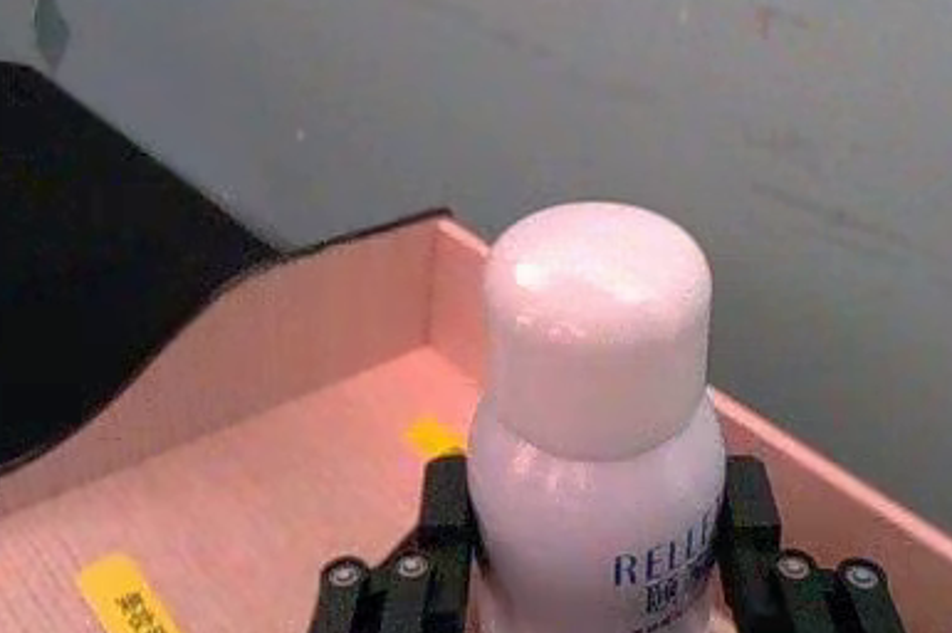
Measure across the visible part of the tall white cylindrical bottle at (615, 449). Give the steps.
True span: about 3.7 cm
Edge pixels: (467, 455), (722, 445)
Span in the image = sqrt((722 - 467)^2 + (455 - 445)^2) = 255 px
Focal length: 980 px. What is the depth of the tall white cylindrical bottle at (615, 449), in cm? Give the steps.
Depth = focal length * true span / span in the image = 980 * 3.7 / 255 = 14.2 cm
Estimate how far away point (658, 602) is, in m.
0.142
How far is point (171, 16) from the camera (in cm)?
61.2
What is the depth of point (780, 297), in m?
0.351
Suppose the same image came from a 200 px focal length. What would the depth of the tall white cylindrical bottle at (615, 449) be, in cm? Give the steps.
Depth = focal length * true span / span in the image = 200 * 3.7 / 255 = 2.9 cm
